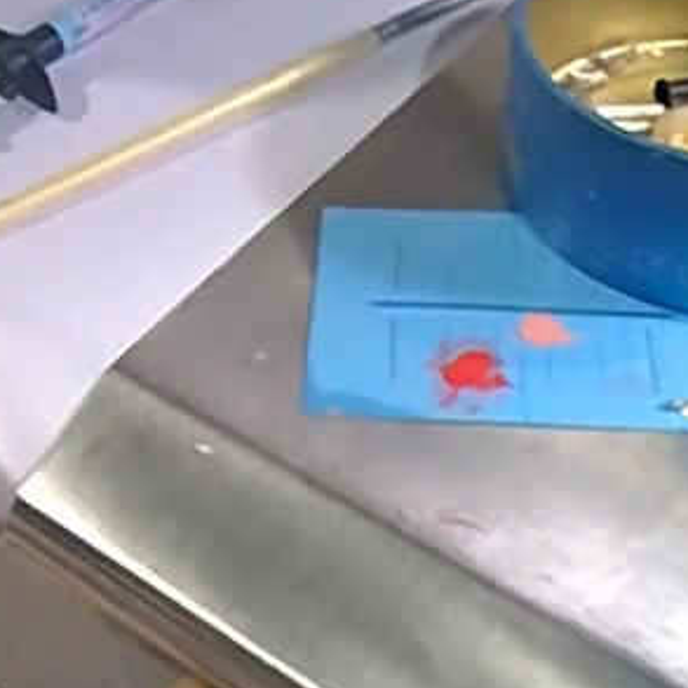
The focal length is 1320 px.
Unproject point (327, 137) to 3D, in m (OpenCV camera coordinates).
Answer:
(-0.004, -0.049, 0.309)

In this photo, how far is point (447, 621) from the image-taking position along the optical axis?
0.22 meters

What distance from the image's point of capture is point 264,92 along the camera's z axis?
315mm

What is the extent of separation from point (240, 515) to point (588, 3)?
0.16 meters

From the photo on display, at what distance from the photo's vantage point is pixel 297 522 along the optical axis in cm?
23.7

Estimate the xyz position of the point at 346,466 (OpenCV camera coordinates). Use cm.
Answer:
(0.0, 2.2, 24.2)

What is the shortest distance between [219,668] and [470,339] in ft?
0.26

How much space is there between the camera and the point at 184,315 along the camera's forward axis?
269 millimetres

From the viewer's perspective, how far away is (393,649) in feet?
0.73

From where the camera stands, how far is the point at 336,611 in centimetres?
22.8

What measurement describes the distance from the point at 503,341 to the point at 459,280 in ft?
0.06

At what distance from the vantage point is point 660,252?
25.7 centimetres

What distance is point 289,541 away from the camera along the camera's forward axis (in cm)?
23.4

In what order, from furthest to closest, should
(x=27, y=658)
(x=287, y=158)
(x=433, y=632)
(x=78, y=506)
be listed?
(x=27, y=658) > (x=287, y=158) > (x=78, y=506) > (x=433, y=632)

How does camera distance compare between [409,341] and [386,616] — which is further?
[409,341]

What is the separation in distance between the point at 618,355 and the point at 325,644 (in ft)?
0.26

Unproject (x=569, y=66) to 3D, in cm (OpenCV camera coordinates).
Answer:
(5.6, -6.8, 32.1)

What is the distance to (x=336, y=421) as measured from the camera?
249 mm

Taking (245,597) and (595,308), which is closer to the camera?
(245,597)

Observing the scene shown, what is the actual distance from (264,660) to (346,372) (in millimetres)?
57

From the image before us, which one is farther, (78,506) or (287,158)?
(287,158)

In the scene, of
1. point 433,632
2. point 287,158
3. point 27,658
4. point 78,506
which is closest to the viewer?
point 433,632

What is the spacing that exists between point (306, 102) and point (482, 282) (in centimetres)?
7.3
